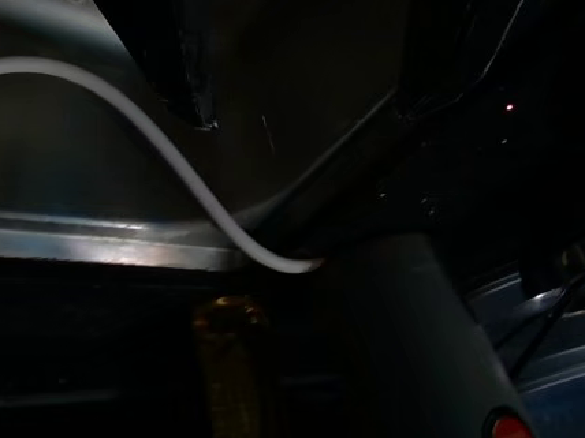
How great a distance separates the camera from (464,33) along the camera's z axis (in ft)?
0.263

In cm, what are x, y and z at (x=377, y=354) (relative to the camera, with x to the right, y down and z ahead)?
(5.9, 9.4, 38.9)

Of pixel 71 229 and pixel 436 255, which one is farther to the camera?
pixel 436 255

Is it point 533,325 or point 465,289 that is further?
point 533,325

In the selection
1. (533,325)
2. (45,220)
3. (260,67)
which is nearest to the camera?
(45,220)

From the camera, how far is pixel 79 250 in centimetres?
36.8

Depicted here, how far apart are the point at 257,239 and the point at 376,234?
0.303 feet

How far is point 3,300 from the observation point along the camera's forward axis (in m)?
0.369

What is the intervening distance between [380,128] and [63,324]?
279 millimetres

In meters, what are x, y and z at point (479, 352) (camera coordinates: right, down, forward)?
(0.130, 0.094, 0.395)

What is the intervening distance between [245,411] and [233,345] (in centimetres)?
5.2

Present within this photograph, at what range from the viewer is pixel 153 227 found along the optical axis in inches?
15.32

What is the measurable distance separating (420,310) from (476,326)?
0.050 m

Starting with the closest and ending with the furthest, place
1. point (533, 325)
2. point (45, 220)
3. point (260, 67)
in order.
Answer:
point (45, 220)
point (260, 67)
point (533, 325)

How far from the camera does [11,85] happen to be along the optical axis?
0.376 metres

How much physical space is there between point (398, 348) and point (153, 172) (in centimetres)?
22.1

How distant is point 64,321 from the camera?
1.348 ft

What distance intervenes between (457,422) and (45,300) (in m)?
0.294

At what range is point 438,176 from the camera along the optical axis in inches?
14.55

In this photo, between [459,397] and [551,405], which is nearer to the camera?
[459,397]

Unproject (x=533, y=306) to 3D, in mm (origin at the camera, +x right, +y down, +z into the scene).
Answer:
(183, 66, 428)

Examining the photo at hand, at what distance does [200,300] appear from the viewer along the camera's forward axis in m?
0.455

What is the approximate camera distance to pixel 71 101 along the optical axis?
15.70 inches
